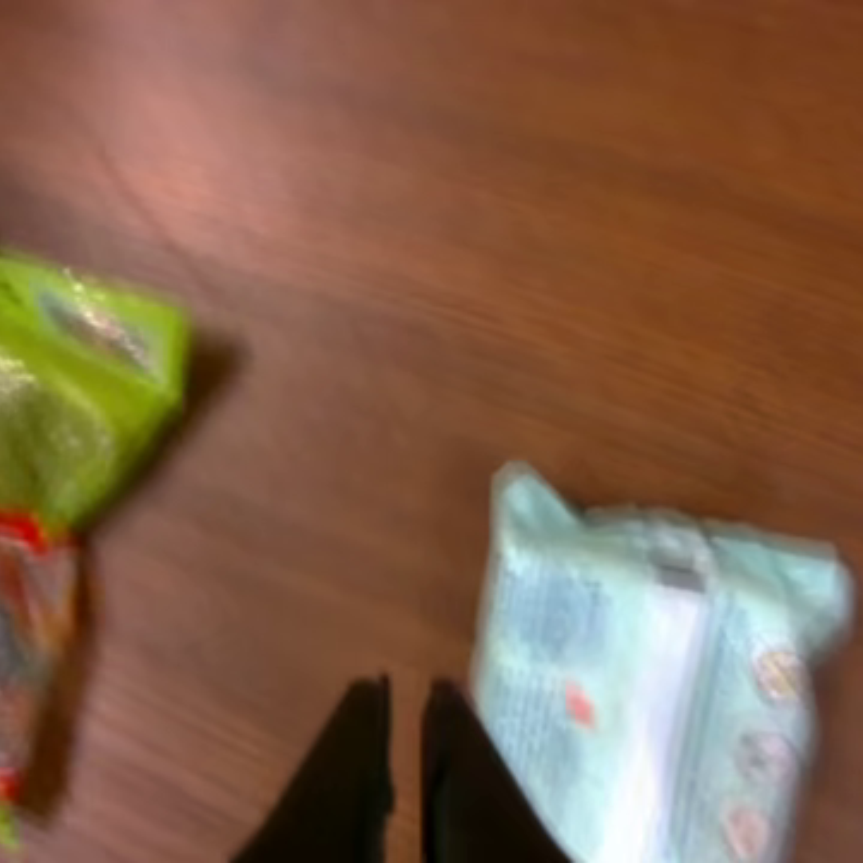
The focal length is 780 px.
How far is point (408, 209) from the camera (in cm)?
22.2
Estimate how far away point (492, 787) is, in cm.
6.5
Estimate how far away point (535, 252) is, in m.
0.215
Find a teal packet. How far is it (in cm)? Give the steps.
Location: (665, 614)
Opposite edges: (478, 644), (812, 731)
Apparent span = √((812 − 478)² + (731 − 644)²) = 345 px
Real span ≈ 8.2 cm
Distance from the camera = focal length × real span / apparent span = 780 × 8.2 / 345 = 18.5 cm
